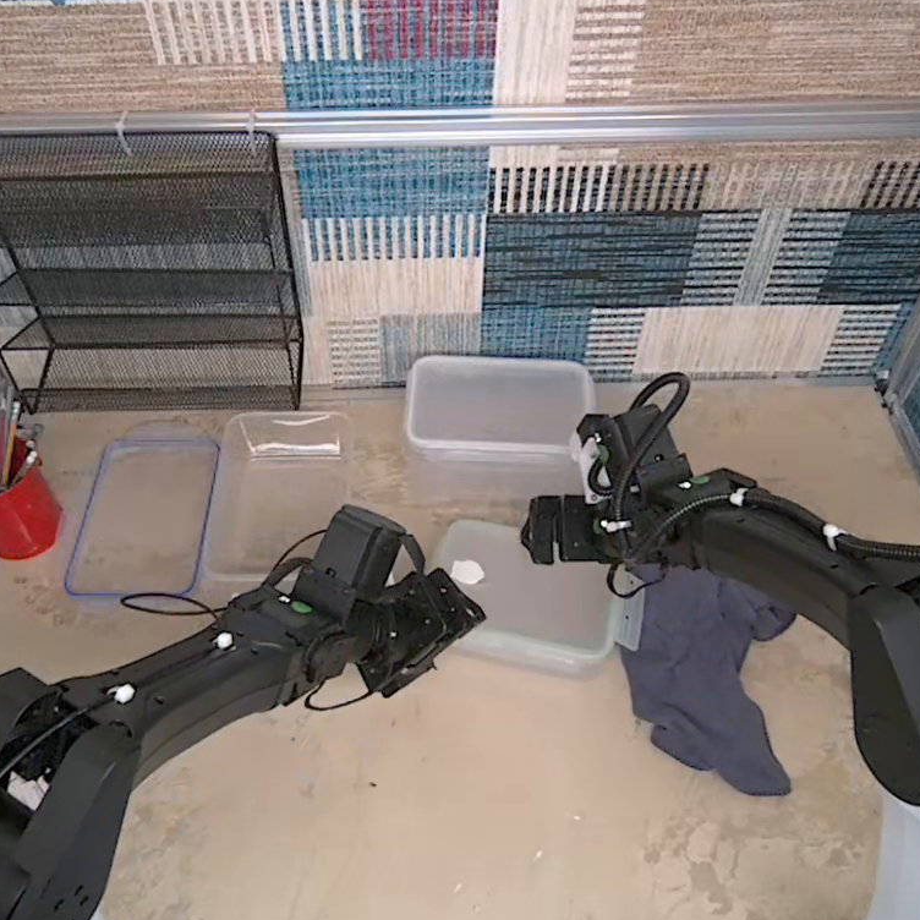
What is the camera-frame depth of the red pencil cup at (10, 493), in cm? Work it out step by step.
Edges: (4, 429), (17, 557)
Physical size ≈ 15.3 cm
Size in pixels = √((17 - 4)² + (557 - 429)²) = 129 px
Focal length ≈ 930 px
Distance = focal length × physical size / size in pixels = 930 × 15.3 / 129 = 110.3 cm
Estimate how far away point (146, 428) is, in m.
1.20
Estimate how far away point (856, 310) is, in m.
1.18
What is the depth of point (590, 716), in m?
0.94
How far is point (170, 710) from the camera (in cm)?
53.2
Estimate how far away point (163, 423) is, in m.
1.20
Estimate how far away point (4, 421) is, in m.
1.03
